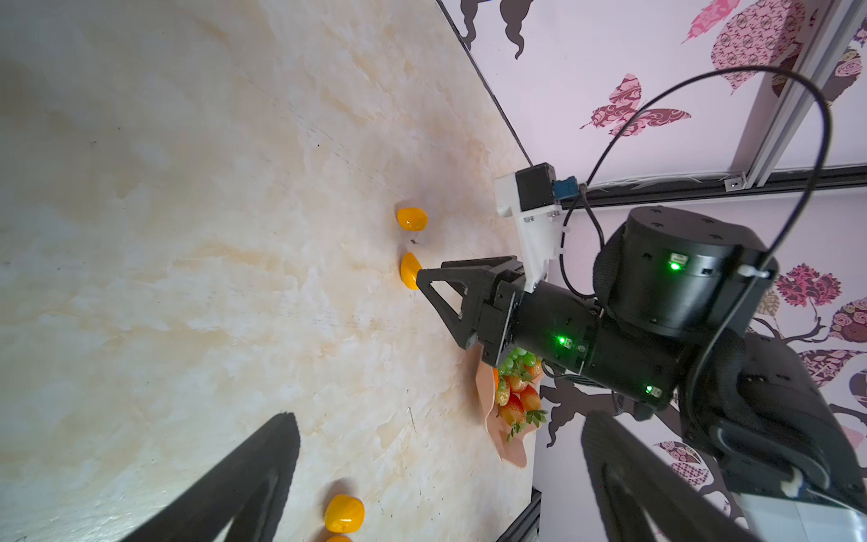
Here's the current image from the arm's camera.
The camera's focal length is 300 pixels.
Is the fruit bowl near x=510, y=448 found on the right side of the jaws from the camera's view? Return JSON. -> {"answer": true}
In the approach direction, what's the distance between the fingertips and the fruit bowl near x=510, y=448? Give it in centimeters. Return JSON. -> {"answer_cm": 23.2}
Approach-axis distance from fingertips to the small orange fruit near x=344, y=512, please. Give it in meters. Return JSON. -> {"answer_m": 0.073}
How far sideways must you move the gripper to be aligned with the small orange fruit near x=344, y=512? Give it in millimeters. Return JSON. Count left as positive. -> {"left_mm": 76}
